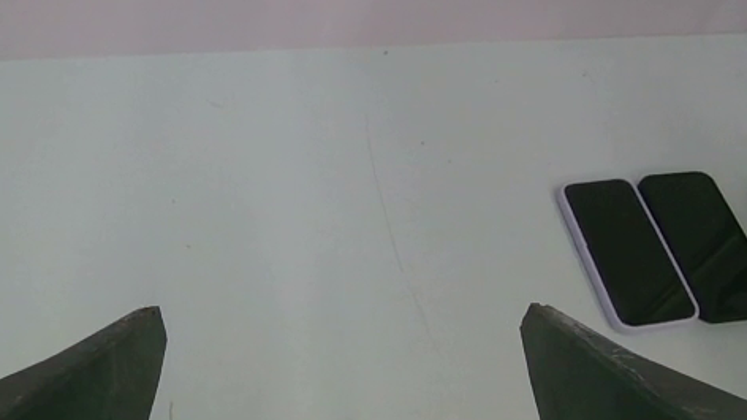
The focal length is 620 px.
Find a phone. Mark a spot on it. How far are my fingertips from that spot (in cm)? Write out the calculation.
Where the fingertips would meet: pixel (342, 306), depth ≈ 14.9 cm
Phone: pixel (727, 276), depth ≈ 52.9 cm
Forward = object depth − fingertip depth = 52.9 − 14.9 = 38.0 cm
Right of the fingertips ≈ 32.7 cm
Down from the fingertips ≈ 2.0 cm
Straight-line distance = √(forward² + right² + down²) = √(38.0² + 32.7² + 2.0²) = 50.2 cm
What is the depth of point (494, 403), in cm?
46.6
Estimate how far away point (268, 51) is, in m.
0.663
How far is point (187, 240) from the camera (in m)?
0.529
